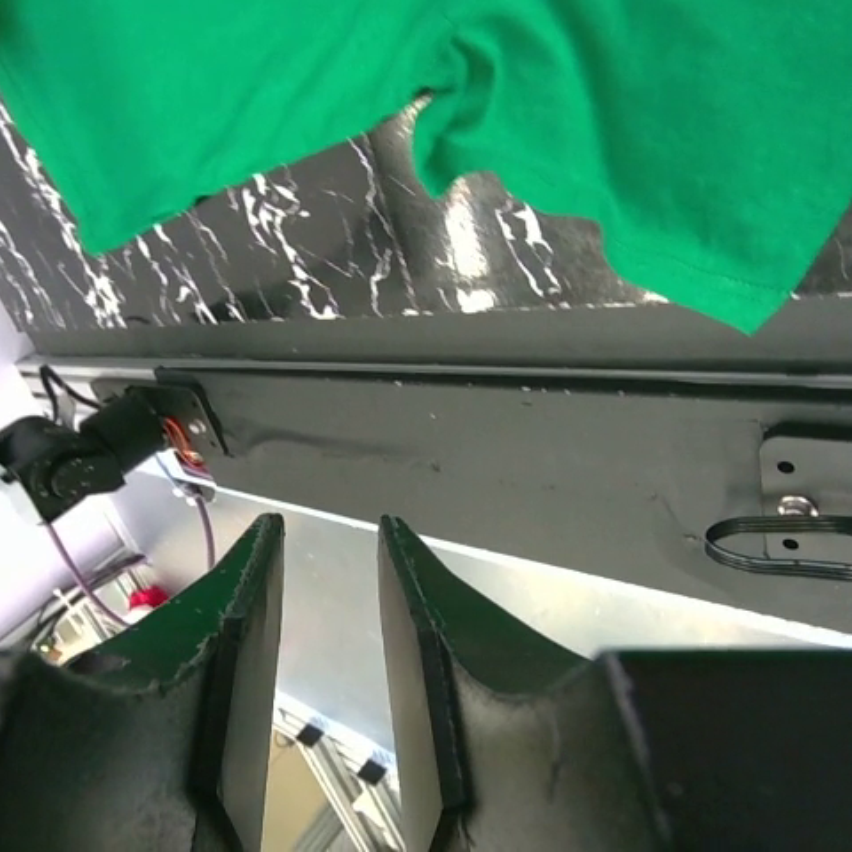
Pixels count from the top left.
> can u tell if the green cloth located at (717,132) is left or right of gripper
For the green cloth located at (717,132), it's right.
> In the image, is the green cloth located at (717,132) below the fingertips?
No.
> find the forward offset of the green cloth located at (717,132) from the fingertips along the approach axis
Something like 5.7 inches.
